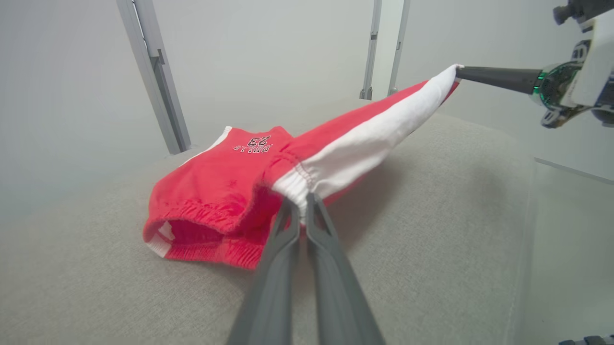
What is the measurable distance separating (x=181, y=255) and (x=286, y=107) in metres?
0.789

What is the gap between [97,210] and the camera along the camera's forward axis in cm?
26.9

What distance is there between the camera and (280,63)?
811mm

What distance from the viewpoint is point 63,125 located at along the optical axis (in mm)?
463

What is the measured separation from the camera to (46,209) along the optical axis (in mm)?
278

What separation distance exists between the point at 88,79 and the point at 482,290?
2.400 ft

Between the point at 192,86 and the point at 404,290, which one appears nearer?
the point at 404,290

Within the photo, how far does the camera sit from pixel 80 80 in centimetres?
45.7

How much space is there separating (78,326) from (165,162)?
0.862 ft

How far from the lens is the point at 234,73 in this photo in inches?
27.68

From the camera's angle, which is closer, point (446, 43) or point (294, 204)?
point (294, 204)

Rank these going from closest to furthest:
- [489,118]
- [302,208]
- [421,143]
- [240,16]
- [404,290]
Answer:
[302,208], [404,290], [421,143], [240,16], [489,118]

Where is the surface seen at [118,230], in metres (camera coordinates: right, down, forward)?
(-0.194, 0.048, 0.238)

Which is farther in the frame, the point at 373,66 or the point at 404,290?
the point at 373,66

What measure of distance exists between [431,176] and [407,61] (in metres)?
1.020

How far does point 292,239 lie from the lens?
7.9 cm

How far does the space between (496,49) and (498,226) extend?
3.164ft

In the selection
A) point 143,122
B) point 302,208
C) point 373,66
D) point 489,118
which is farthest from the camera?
point 373,66

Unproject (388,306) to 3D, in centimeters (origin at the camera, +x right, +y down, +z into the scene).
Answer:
(6.6, 9.9, 18.8)

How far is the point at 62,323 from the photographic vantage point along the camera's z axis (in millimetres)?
160

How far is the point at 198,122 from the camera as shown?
26.92 inches

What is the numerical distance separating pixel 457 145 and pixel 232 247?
0.433m

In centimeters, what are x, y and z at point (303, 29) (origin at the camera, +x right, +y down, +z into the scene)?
(-1.1, -54.7, 82.2)
